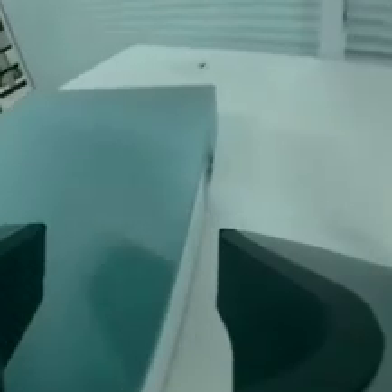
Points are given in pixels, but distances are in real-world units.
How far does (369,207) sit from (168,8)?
47.4cm

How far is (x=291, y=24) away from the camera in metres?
0.376

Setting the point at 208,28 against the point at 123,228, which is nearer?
the point at 123,228

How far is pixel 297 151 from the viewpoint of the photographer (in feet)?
0.839

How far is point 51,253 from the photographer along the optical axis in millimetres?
138

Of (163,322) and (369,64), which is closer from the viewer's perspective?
(163,322)

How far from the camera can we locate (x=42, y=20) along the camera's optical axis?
0.632 metres

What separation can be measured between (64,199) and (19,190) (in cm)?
4.0

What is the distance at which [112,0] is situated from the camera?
0.481 m

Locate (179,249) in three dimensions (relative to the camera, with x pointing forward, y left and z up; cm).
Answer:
(14.0, 0.7, -2.6)

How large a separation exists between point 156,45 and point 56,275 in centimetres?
53.9

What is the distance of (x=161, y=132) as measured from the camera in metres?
0.201

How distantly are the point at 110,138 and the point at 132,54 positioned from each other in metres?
0.363

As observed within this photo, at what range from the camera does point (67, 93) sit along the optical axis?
0.267 meters

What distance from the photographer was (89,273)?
132 mm

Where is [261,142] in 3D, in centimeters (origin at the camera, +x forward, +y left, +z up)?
(27.0, -6.5, 5.0)

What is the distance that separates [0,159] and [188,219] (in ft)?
0.543

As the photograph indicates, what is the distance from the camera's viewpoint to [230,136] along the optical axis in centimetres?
28.1

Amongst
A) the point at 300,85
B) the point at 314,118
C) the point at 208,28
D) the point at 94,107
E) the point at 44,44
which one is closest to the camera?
the point at 94,107

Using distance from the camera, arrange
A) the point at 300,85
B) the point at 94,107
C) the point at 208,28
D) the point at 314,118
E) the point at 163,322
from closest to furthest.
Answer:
the point at 163,322
the point at 94,107
the point at 314,118
the point at 300,85
the point at 208,28

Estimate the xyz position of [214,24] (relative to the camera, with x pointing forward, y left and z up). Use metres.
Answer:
(0.433, -0.046, 0.303)

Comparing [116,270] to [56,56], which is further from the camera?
[56,56]

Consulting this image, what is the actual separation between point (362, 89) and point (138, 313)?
0.346 meters
